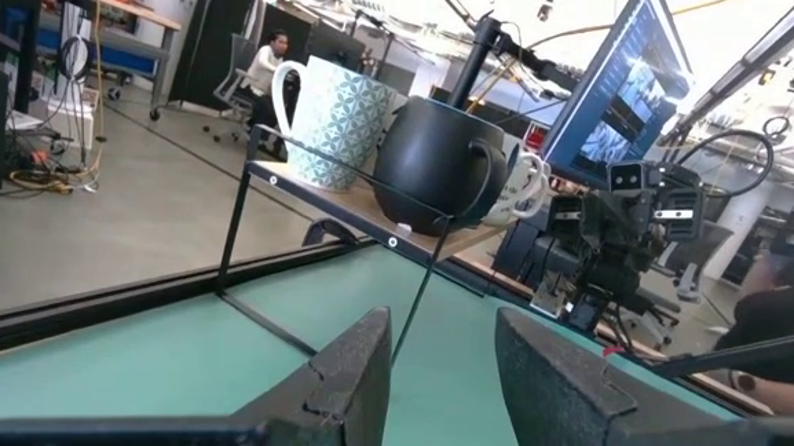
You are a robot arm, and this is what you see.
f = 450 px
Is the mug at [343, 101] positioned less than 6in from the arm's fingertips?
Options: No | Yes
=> No
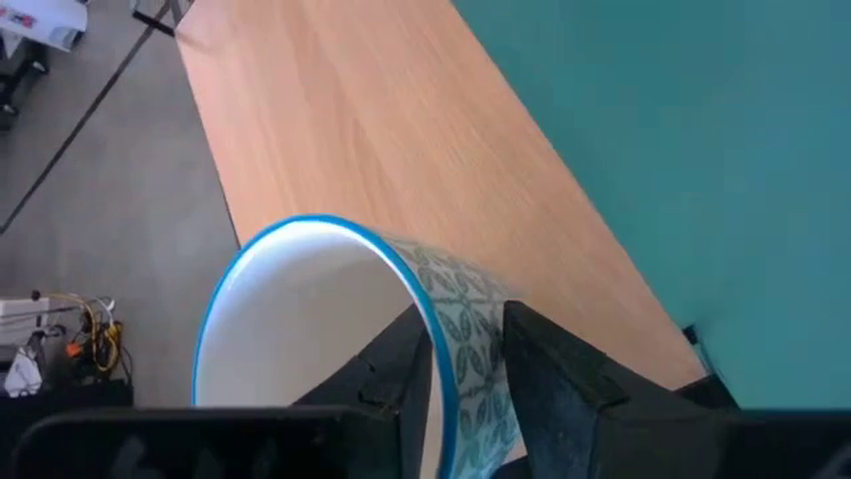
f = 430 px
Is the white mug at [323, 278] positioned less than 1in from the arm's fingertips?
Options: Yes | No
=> No
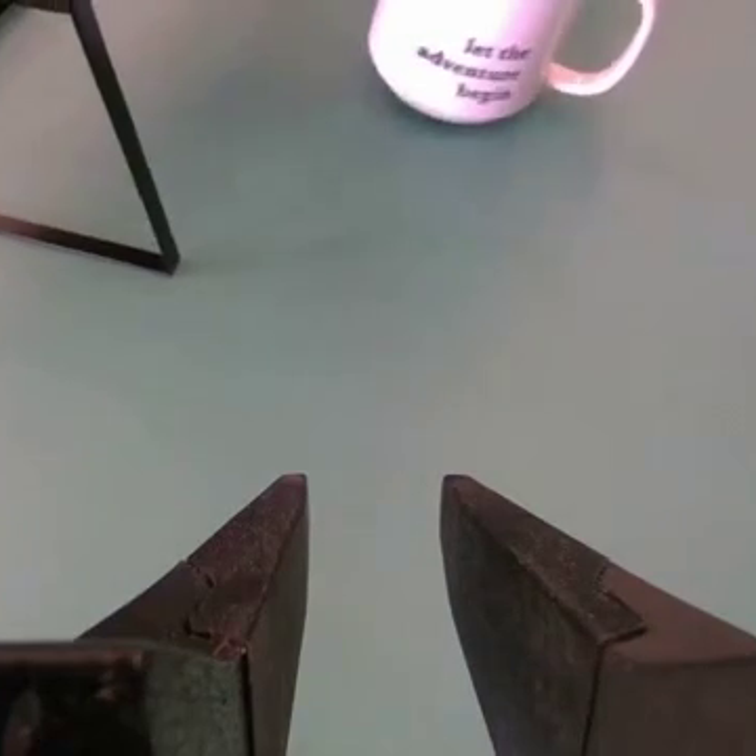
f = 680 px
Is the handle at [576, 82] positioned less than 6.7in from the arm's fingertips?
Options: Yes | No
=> No
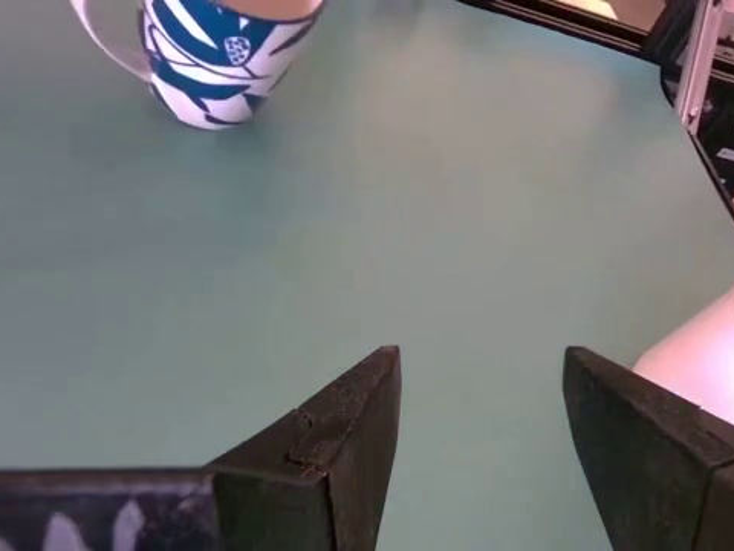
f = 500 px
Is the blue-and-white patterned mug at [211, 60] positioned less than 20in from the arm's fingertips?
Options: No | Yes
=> Yes
